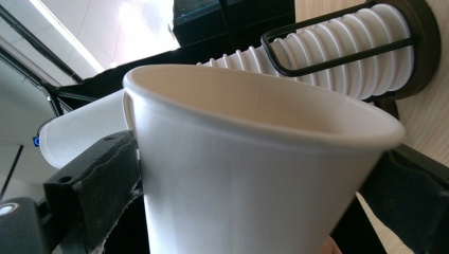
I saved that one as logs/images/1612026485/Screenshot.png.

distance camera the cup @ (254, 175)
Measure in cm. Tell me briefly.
Depth: 5.3 centimetres.
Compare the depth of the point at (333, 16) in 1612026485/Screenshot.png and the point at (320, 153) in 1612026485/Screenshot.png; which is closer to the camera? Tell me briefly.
Closer: the point at (320, 153) in 1612026485/Screenshot.png
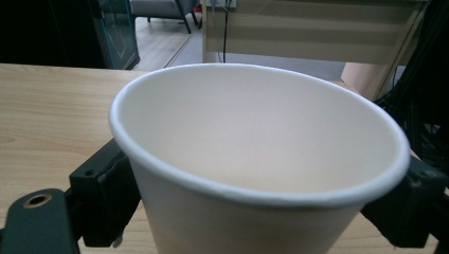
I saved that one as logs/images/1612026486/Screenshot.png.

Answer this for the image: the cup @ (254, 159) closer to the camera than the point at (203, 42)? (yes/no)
Yes.
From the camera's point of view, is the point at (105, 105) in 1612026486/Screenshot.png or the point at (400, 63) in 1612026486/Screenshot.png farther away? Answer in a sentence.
The point at (400, 63) in 1612026486/Screenshot.png is farther.
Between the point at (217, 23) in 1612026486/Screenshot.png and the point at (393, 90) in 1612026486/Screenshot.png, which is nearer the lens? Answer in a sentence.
The point at (393, 90) in 1612026486/Screenshot.png is nearer the lens.
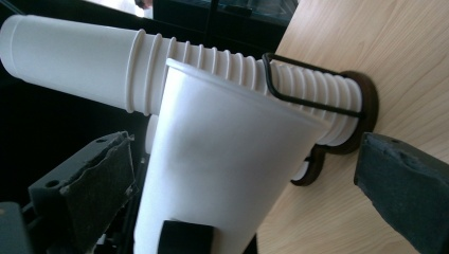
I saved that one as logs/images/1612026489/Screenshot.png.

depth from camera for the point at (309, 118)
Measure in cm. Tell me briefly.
Looks like 8.9 centimetres.
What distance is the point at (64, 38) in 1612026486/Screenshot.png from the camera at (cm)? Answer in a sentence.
The point at (64, 38) in 1612026486/Screenshot.png sits about 122.3 centimetres away.
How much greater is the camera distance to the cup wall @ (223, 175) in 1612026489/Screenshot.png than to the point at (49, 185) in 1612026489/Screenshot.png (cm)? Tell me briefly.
Just about 4.0 centimetres.
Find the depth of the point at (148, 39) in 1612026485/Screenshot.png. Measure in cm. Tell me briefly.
Roughly 349.7 centimetres from the viewpoint.
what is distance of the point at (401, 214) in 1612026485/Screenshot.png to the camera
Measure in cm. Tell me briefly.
About 6.8 centimetres.
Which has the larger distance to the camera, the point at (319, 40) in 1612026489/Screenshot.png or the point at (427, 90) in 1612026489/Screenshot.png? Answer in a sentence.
I think the point at (319, 40) in 1612026489/Screenshot.png.
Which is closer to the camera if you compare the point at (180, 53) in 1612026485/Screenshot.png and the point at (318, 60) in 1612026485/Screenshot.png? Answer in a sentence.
It looks like the point at (318, 60) in 1612026485/Screenshot.png is nearer.
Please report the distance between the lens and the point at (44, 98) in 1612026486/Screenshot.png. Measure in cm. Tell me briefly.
Somewhere near 29.3 centimetres.
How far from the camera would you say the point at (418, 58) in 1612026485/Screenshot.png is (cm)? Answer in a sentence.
It's 19.3 centimetres away.
